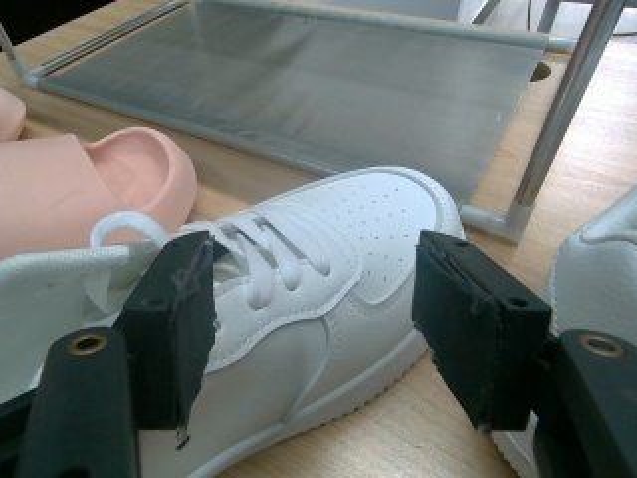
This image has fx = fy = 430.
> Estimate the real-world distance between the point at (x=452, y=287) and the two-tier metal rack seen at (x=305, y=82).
approx 33.9 cm
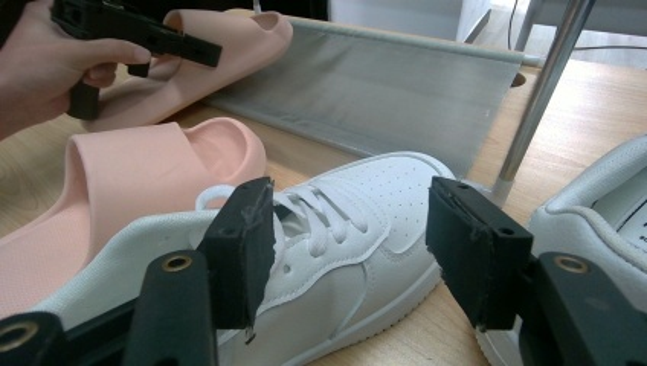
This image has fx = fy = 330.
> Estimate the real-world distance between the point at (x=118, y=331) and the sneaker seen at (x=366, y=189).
approx 14.2 cm
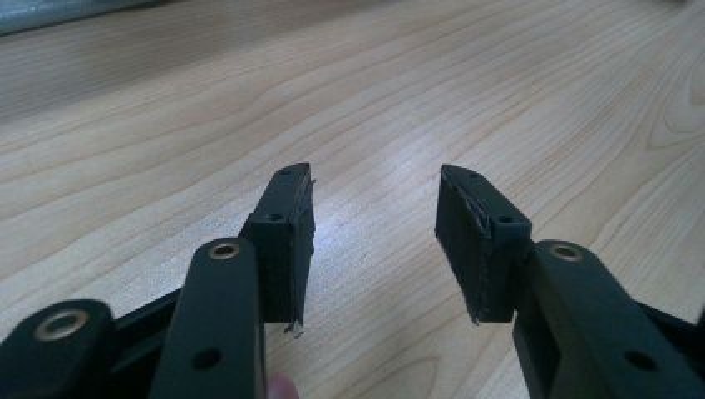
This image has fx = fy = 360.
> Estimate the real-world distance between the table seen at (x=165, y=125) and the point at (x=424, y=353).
approx 12.9 cm
